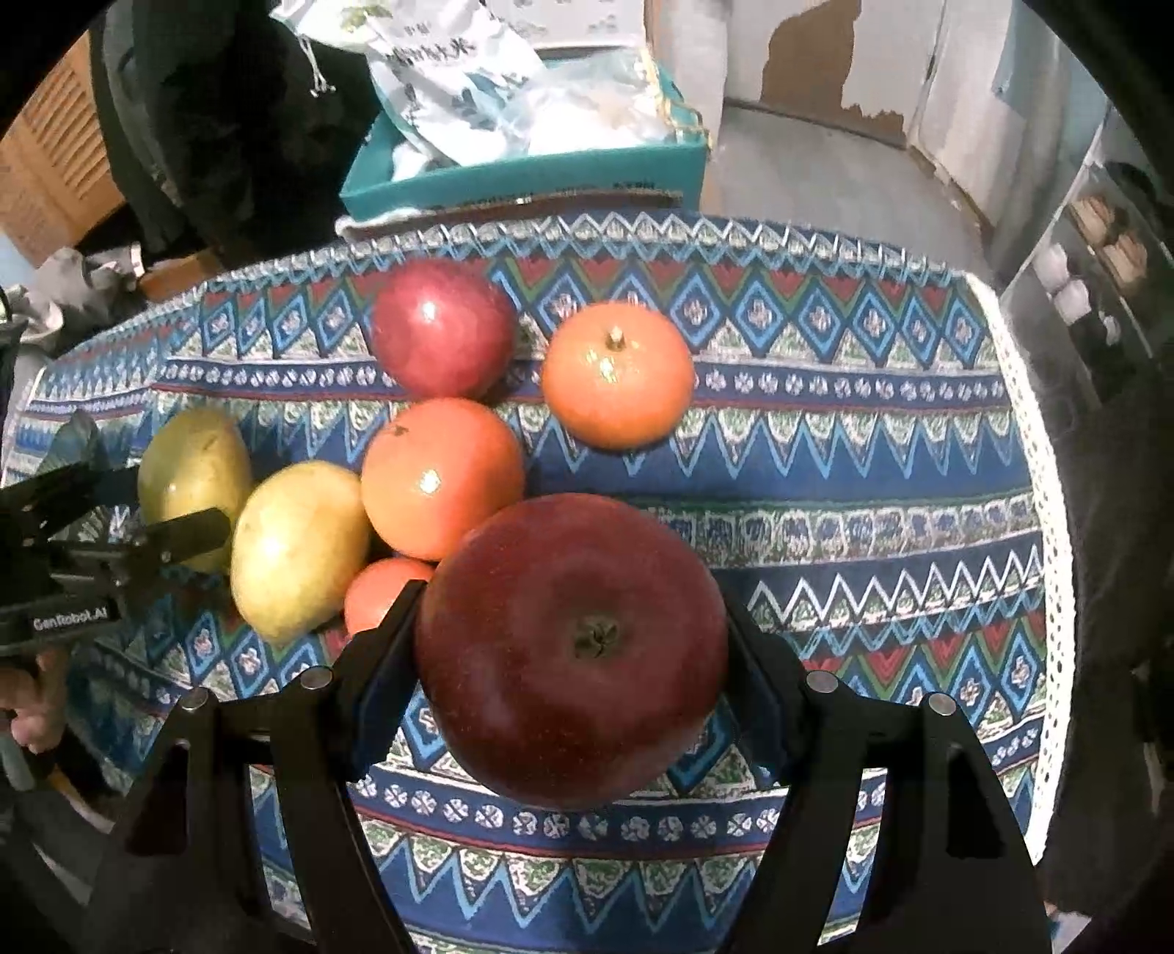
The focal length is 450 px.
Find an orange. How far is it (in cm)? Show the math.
Position in the image: (617, 372)
Opposite edges: (544, 362), (692, 391)
Size in pixels = √((692 − 544)² + (391 − 362)²) = 151 px
Real size ≈ 6.0 cm
Distance = focal length × real size ÷ size in pixels = 450 × 6.0 ÷ 151 = 17.9 cm
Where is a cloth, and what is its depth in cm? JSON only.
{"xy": [858, 468], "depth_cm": 18.9}
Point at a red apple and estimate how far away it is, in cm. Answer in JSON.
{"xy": [572, 627], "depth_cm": 7.2}
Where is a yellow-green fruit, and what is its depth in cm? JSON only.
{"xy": [303, 531], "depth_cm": 14.8}
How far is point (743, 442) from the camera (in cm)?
20.3
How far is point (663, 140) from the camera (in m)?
0.318
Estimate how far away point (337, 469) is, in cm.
17.5
